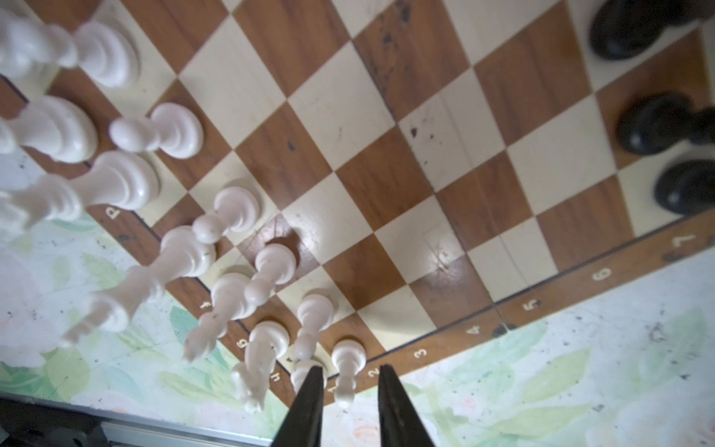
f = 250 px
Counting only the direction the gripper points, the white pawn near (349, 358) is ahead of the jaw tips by 1.7 cm.
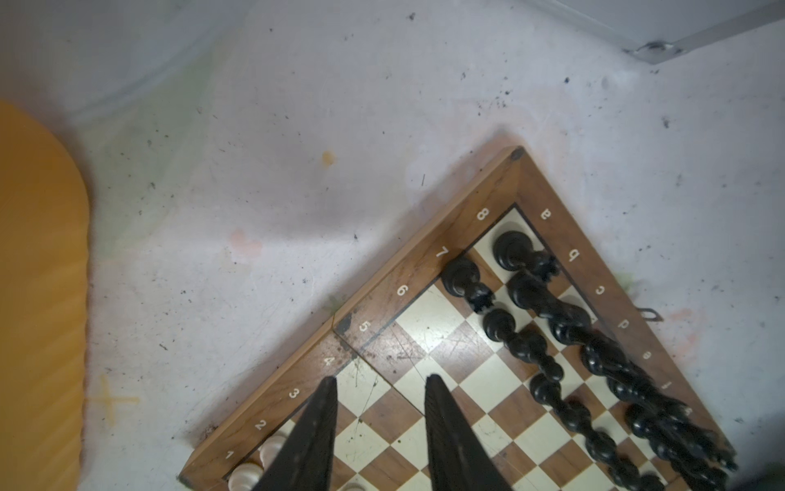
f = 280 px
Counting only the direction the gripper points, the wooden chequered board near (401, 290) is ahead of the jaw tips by 4.7 cm.
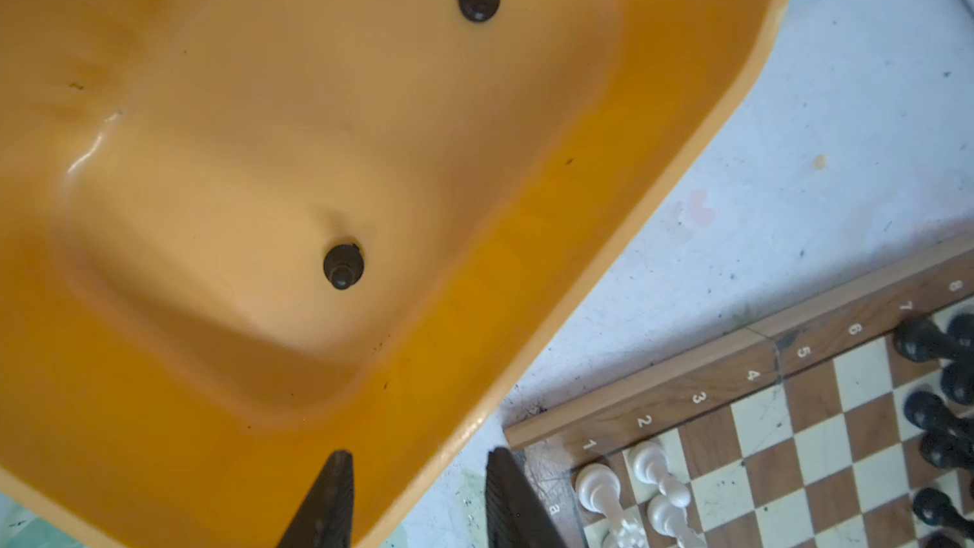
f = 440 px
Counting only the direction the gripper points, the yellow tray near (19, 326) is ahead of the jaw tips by 5.1 cm.
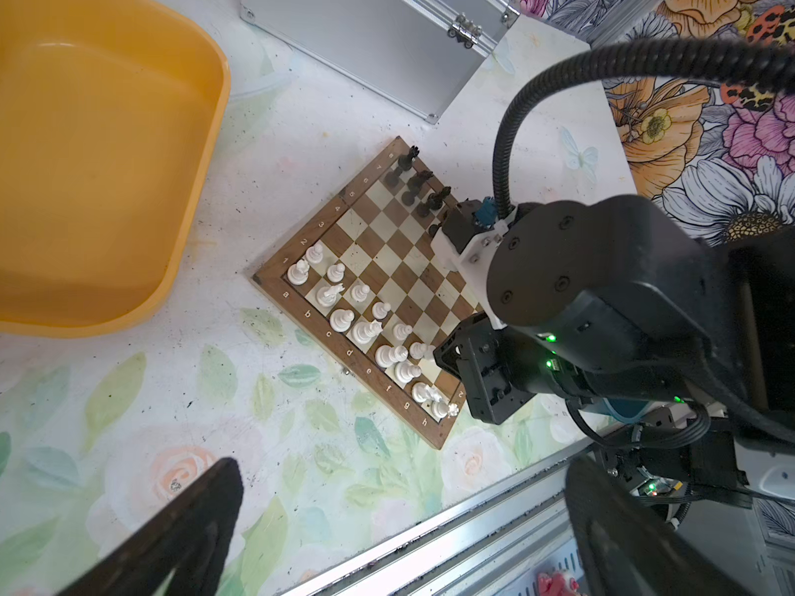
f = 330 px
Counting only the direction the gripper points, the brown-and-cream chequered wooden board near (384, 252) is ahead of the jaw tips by 27.5 cm.
